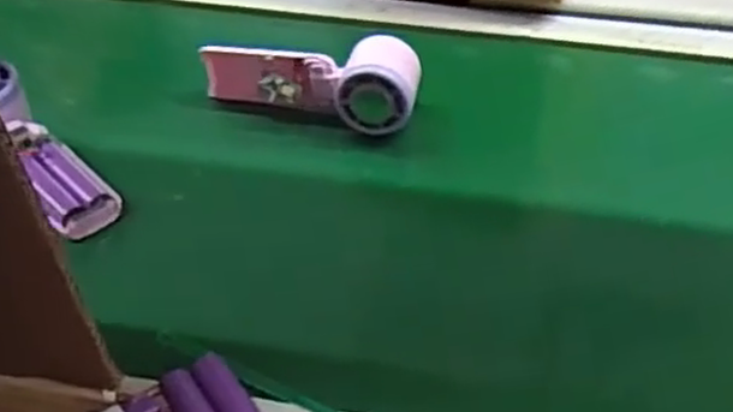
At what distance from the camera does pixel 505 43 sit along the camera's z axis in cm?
75.1

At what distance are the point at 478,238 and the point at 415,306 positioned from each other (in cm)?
6.9

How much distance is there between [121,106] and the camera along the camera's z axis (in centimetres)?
71.7

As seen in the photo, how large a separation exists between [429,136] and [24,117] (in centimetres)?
29.1

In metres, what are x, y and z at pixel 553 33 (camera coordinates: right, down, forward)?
(0.161, -0.149, 0.766)

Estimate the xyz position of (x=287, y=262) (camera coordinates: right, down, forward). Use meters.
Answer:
(-0.051, 0.037, 0.588)

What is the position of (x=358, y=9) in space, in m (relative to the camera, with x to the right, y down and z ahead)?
(-0.006, -0.173, 0.795)

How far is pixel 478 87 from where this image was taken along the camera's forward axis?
0.705 metres

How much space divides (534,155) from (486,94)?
0.070m

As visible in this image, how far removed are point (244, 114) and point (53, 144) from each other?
0.141 metres

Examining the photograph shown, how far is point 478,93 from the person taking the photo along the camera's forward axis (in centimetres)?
70.1

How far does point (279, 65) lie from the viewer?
2.220ft

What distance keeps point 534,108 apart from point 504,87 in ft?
0.105

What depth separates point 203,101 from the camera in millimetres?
717

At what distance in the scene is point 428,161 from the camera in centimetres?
65.3

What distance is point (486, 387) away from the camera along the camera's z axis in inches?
23.46

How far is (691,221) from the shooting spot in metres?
0.640

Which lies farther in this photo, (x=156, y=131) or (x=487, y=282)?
(x=156, y=131)

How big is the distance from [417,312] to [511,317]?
0.069 m

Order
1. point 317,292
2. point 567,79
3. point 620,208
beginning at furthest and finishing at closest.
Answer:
point 567,79 > point 620,208 > point 317,292

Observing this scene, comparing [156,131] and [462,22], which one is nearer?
[156,131]

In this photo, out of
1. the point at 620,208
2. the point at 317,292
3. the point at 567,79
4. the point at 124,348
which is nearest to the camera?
the point at 124,348

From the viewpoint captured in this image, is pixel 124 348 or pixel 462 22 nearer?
pixel 124 348
